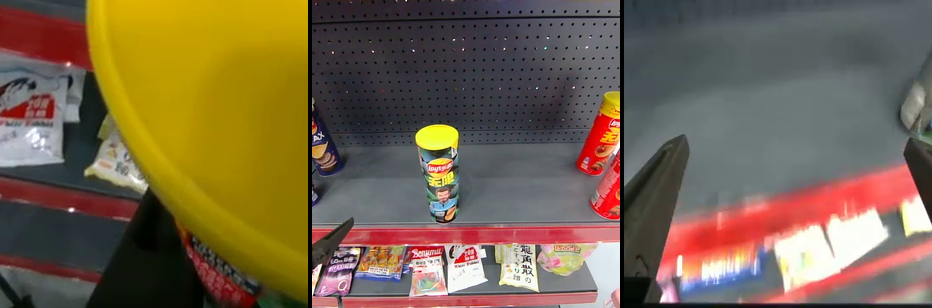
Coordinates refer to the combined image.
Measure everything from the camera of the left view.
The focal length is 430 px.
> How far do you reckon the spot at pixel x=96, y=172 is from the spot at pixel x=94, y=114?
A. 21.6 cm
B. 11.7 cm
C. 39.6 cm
B
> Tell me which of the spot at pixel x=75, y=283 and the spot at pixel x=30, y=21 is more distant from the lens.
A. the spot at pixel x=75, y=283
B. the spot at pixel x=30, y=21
A
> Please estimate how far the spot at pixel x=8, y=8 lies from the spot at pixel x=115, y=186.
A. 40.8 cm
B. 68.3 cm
A
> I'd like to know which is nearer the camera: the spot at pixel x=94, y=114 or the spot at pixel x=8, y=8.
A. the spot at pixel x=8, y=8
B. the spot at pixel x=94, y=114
A
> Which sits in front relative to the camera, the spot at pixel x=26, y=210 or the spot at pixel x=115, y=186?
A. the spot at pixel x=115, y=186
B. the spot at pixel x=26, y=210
A
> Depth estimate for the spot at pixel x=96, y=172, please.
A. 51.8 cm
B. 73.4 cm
B
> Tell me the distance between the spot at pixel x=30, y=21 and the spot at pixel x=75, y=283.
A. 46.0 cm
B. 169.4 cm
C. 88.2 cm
C
